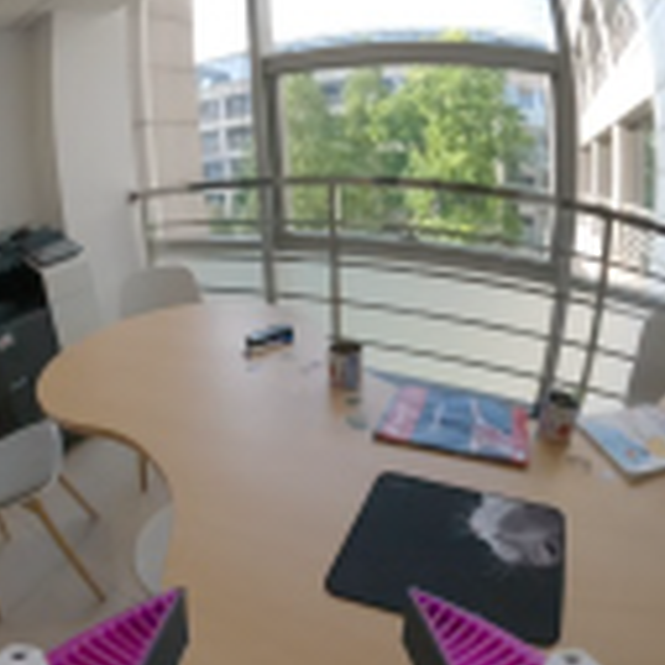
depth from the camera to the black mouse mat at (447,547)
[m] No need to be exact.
roughly 0.5 m
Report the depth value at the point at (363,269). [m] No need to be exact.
roughly 2.3 m
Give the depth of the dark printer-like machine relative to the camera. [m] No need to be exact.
roughly 1.7 m
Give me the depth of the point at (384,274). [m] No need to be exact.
roughly 2.3 m
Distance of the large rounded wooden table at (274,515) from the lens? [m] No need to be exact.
roughly 0.6 m
